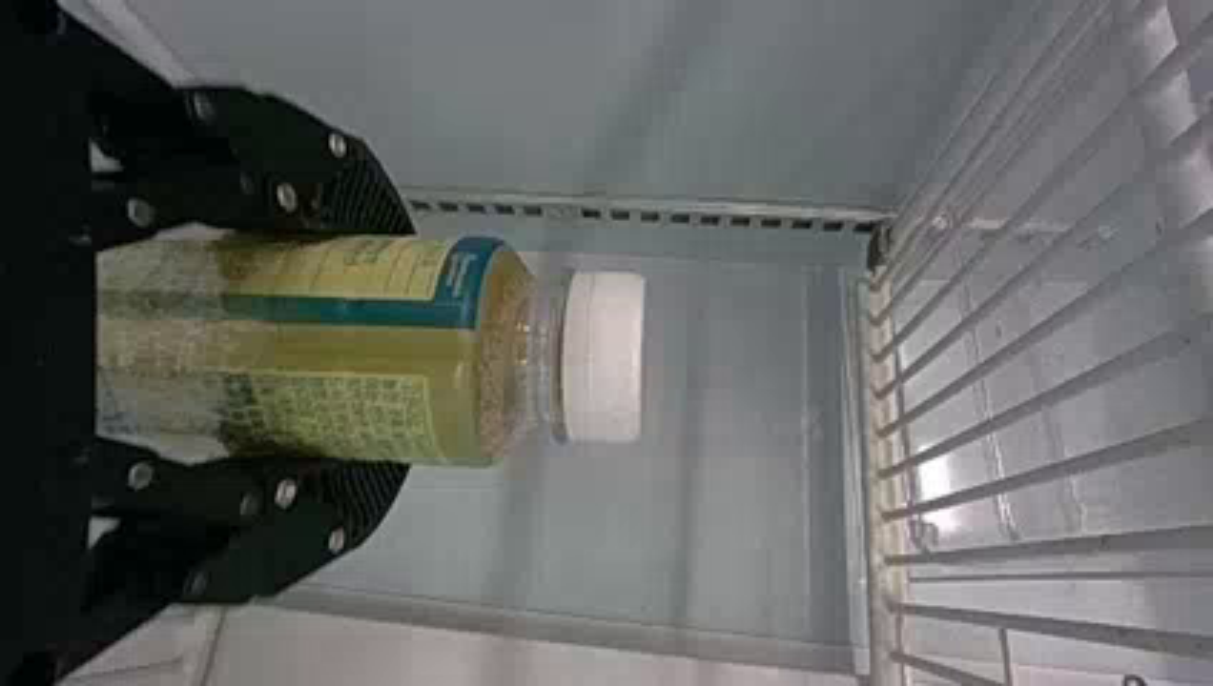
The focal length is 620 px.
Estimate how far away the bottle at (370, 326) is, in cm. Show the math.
Physical span ≈ 5.2 cm
Edges: (370, 238), (370, 458)
Span in the image = 458 - 238 = 220 px
Distance from the camera = focal length * physical span / span in the image = 620 * 5.2 / 220 = 14.7 cm
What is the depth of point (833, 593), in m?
0.266
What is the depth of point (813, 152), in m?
0.245
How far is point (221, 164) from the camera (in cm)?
12.2
